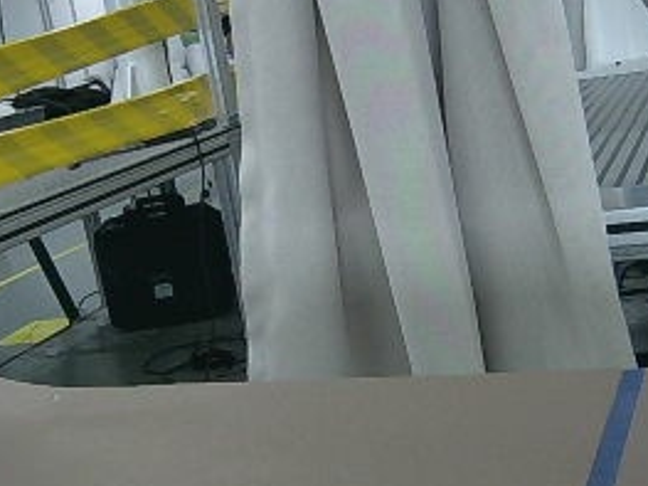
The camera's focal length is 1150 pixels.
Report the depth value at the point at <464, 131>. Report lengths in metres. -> approximately 1.067 m
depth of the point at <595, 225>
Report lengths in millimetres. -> approximately 1041 mm
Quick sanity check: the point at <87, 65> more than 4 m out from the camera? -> no
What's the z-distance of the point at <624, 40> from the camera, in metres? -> approximately 2.121 m
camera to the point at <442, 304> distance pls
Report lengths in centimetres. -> approximately 106.8 cm
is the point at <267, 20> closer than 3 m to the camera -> yes
